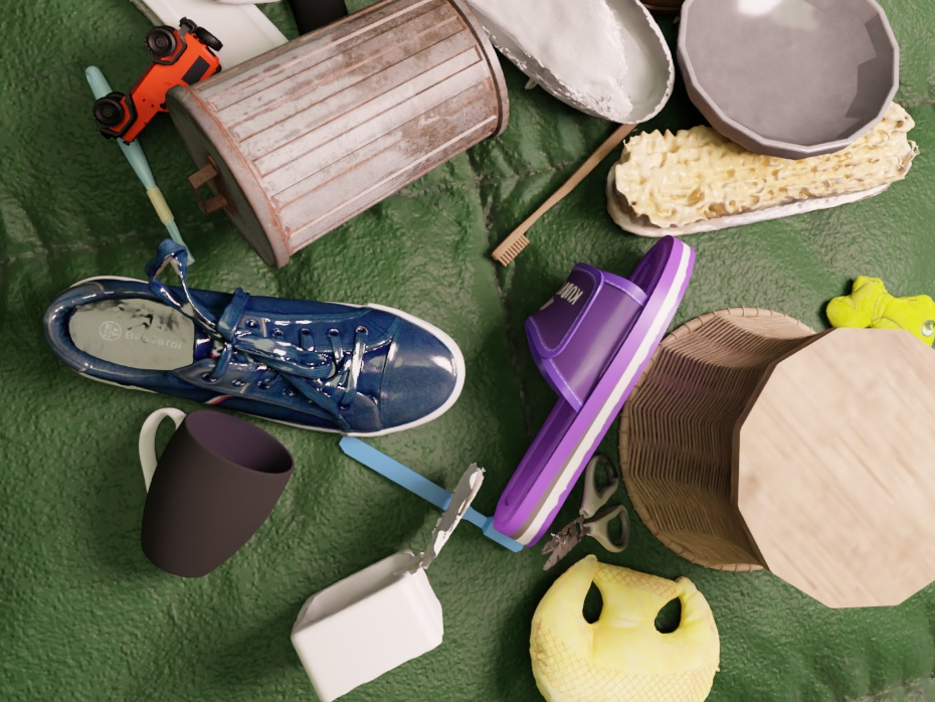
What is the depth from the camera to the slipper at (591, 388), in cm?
70.8
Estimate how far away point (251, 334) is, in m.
0.59
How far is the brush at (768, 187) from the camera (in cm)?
76.2
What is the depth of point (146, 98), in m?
0.61
